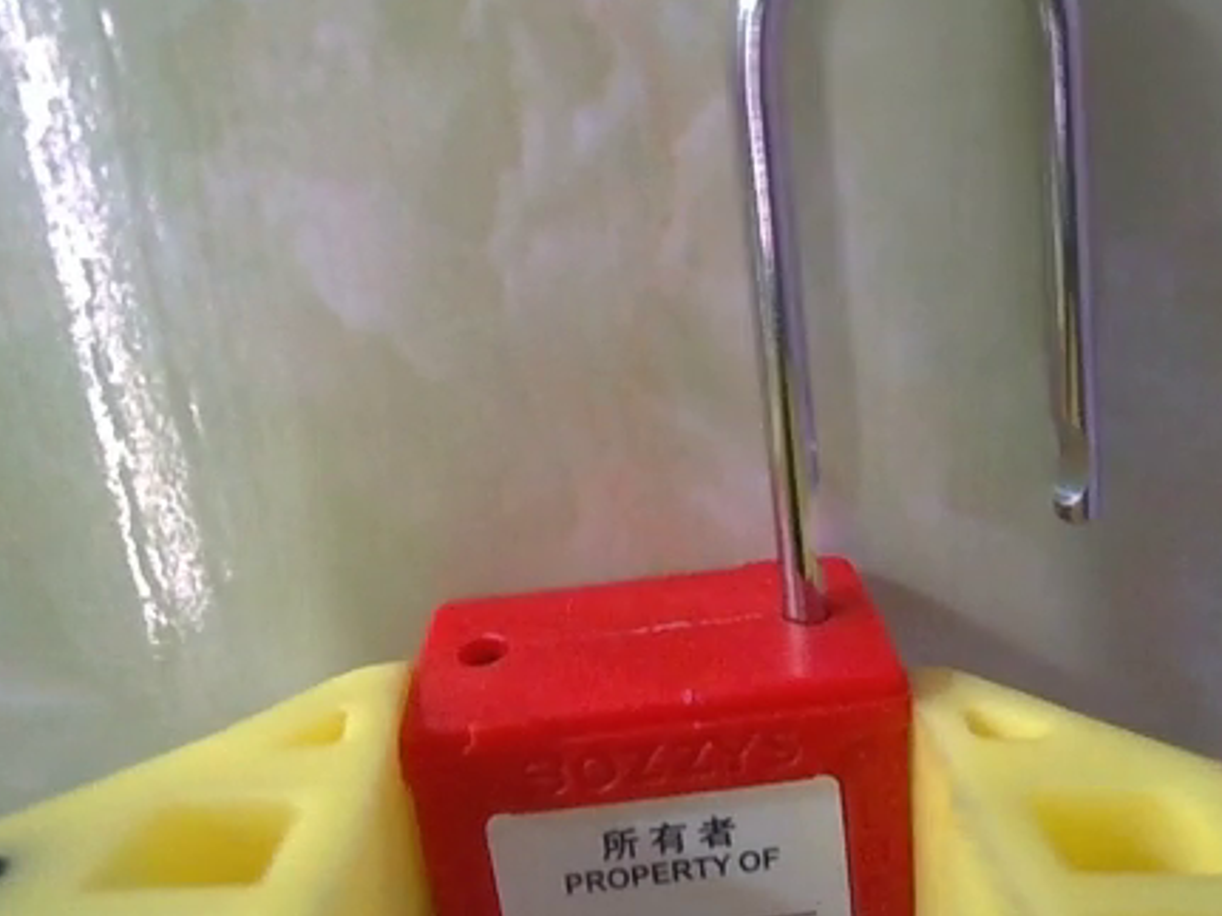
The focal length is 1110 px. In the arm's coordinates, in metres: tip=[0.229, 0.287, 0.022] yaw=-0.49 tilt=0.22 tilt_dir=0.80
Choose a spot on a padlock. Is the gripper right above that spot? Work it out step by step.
Padlock: pixel (656, 767)
Where the gripper would land: (663, 726)
Gap right in the picture ≈ -0.001 m
Gap up in the picture ≈ 0.004 m
Picture right, in the arm's axes = (cos(yaw), sin(yaw)) = (cos(-0.49), sin(-0.49)) = (0.882, -0.471)
Picture up, in the arm's axes = (-sin(yaw), cos(yaw)) = (0.471, 0.882)
Move = gap right · picture right + gap up · picture up = -0.001 · (0.882, -0.471) + 0.004 · (0.471, 0.882) = (0.001, 0.004) m
Goal = tip + move = (0.229, 0.287) + (0.001, 0.004) = (0.230, 0.291) m
Distance to move = √(0.001² + 0.004²) = 0.004 m
Lined up (within 0.02 m)? 0.004 < 0.02, so yes
